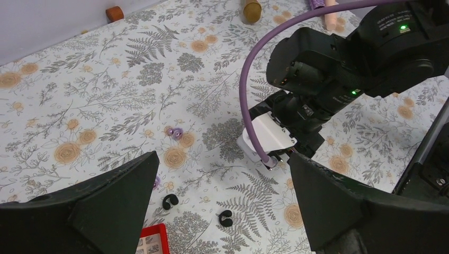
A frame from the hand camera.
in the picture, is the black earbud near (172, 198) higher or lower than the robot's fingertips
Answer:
lower
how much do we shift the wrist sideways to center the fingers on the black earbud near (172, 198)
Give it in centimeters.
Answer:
8.5 cm to the left
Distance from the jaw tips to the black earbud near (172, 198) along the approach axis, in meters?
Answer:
0.071 m
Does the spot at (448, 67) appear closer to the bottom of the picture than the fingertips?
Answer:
no
